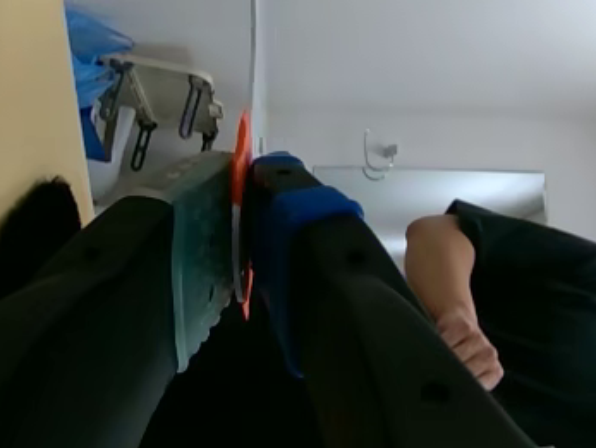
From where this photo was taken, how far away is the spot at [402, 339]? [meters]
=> Approximately 0.074 meters
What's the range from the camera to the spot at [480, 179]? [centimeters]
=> Approximately 244.1 centimeters
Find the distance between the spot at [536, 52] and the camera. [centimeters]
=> Approximately 187.0 centimeters
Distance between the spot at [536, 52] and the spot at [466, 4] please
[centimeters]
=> Approximately 34.1 centimeters
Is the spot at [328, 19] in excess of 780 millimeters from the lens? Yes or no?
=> Yes
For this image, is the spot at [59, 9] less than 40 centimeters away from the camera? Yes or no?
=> Yes
